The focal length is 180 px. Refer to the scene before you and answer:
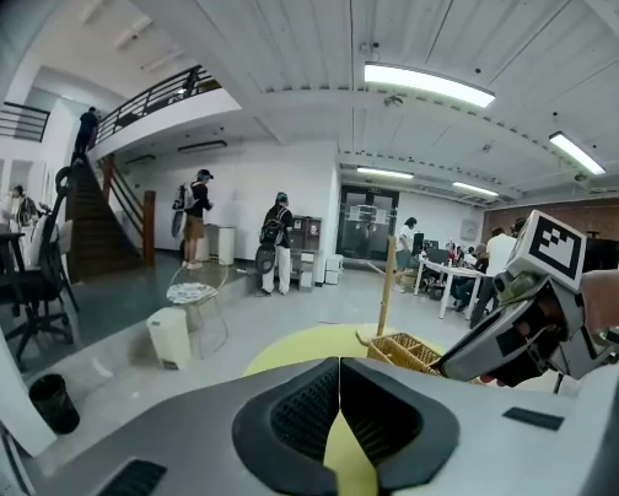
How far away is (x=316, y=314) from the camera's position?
90.20 inches

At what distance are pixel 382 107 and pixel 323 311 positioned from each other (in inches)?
109.00

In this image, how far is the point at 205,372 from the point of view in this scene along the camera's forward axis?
1145mm

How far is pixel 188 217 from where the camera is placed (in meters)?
2.94

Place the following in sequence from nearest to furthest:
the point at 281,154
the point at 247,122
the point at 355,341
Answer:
the point at 355,341 → the point at 247,122 → the point at 281,154

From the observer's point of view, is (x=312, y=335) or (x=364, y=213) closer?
(x=312, y=335)

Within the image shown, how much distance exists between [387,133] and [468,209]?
352.8cm

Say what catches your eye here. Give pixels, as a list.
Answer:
- box [404,350]

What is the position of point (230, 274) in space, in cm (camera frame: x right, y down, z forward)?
(-125.2, 39.8, 284.4)

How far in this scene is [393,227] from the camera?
476.7cm

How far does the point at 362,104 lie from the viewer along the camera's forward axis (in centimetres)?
198.2

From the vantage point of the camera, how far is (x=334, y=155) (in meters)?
3.35

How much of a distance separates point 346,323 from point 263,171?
10.339ft

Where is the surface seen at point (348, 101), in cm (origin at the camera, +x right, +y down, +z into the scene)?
(42.4, -186.4, 200.3)

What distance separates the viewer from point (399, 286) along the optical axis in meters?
3.60

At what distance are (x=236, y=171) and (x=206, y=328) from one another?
3112mm

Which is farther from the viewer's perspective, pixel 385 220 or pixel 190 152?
pixel 385 220

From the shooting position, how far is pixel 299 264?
333.6 cm
